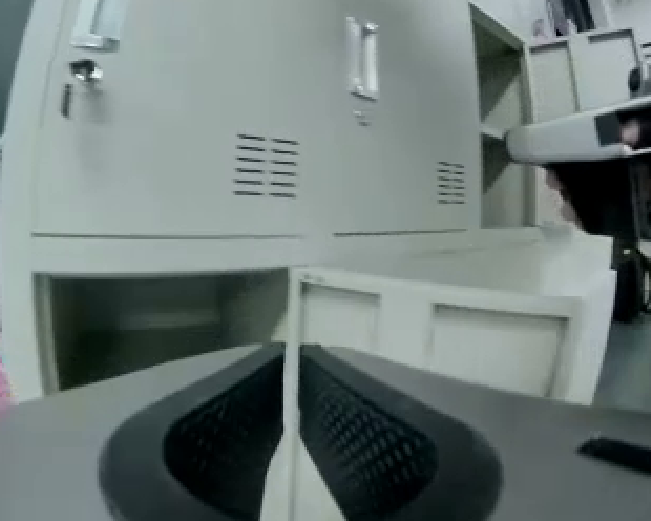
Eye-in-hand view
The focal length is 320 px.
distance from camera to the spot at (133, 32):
0.20 m.
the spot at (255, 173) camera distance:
0.29 m.
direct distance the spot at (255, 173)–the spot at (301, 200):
0.06 m.
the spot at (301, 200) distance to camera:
0.32 m.
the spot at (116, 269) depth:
0.24 m.
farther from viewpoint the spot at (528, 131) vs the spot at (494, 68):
The spot at (494, 68).
